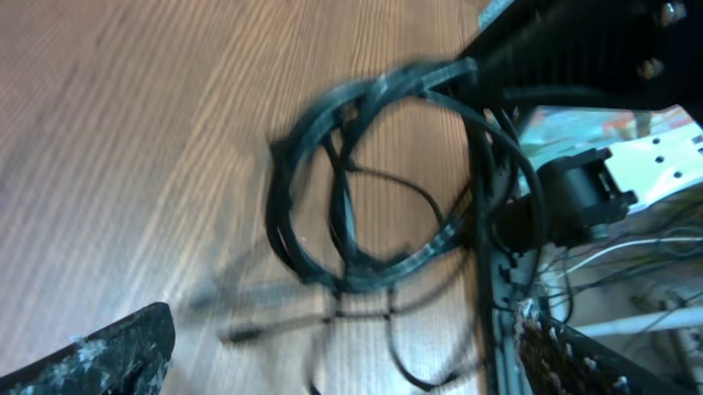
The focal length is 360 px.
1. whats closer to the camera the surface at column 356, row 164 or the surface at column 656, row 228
the surface at column 356, row 164
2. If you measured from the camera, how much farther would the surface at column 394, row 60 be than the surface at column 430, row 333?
0.180 metres
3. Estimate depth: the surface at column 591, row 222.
0.324 metres
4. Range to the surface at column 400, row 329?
0.371 metres
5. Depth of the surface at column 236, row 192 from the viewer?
0.362 metres
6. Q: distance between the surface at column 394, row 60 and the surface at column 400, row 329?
0.404 metres
